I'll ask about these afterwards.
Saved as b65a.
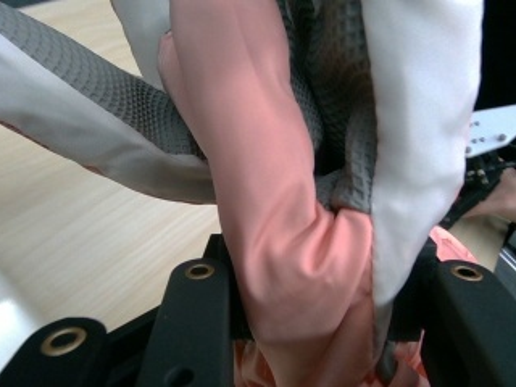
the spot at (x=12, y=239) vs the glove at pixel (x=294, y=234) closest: glove at pixel (x=294, y=234)
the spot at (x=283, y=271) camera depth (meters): 0.070
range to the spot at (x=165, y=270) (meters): 0.307
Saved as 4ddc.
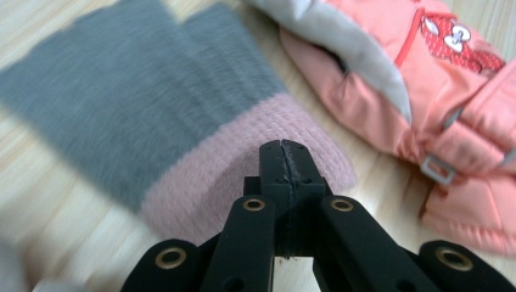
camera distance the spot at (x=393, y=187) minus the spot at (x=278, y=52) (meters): -0.024
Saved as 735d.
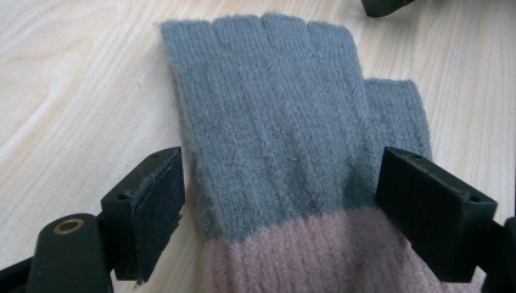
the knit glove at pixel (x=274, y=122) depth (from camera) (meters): 0.103
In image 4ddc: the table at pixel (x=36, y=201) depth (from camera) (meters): 0.110
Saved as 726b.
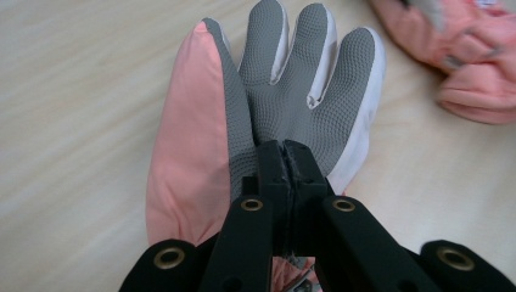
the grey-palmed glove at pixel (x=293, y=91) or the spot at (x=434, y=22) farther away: spot at (x=434, y=22)
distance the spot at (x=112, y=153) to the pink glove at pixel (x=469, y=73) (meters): 0.242
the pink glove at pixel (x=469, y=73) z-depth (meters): 0.178
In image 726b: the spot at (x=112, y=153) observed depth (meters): 0.165
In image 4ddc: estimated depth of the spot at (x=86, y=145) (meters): 0.121
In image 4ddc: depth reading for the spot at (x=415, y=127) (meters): 0.110
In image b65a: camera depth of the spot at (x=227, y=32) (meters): 0.065
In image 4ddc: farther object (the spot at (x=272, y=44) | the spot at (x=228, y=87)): spot at (x=272, y=44)
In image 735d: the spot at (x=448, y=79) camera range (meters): 0.160
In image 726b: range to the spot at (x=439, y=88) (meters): 0.213
